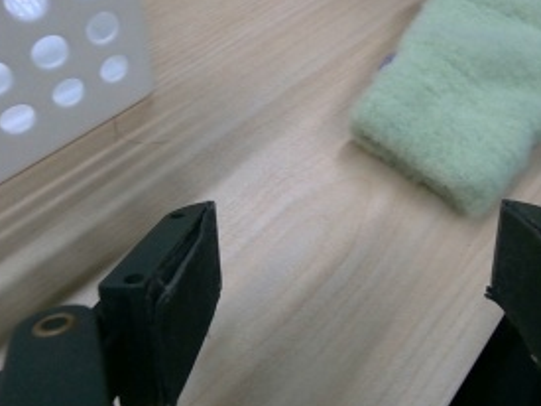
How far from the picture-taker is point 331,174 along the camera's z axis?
0.146 meters

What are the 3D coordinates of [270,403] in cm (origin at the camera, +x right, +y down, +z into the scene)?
(0.0, 5.1, 11.0)

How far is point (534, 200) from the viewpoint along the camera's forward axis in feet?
0.485

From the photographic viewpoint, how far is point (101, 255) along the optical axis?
0.127m

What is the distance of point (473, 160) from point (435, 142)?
1.3 cm

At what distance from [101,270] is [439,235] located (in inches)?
4.11

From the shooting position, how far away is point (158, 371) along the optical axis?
6.8cm

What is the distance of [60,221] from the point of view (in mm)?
131

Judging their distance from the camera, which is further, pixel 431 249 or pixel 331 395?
pixel 431 249

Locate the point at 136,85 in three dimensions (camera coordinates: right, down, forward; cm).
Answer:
(-4.3, -3.9, 14.5)

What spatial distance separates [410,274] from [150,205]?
8.3 centimetres

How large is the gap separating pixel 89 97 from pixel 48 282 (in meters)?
0.055

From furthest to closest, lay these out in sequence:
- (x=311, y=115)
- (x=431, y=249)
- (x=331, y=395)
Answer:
(x=311, y=115) → (x=431, y=249) → (x=331, y=395)

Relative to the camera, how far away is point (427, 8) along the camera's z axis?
0.164m

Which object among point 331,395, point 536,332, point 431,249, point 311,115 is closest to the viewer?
point 536,332

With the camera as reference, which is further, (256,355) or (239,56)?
(239,56)

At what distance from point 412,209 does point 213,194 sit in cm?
6.7

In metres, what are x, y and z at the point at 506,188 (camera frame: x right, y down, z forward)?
(0.088, -0.005, 0.149)

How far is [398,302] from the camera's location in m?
0.125

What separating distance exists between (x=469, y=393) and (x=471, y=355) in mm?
11

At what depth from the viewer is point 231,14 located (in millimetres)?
182

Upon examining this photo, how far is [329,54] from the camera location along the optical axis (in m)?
0.176

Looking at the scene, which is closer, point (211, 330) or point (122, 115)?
point (211, 330)
